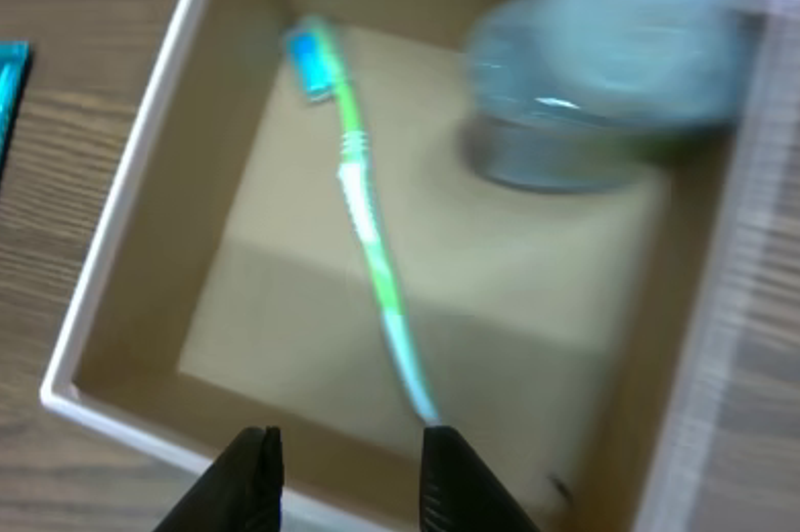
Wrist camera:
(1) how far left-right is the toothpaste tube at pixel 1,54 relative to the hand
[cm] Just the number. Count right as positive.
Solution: -17.7
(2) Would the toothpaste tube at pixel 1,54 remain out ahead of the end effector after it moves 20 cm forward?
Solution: Yes.
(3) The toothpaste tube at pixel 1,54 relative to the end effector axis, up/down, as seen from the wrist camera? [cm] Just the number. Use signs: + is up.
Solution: 0.8
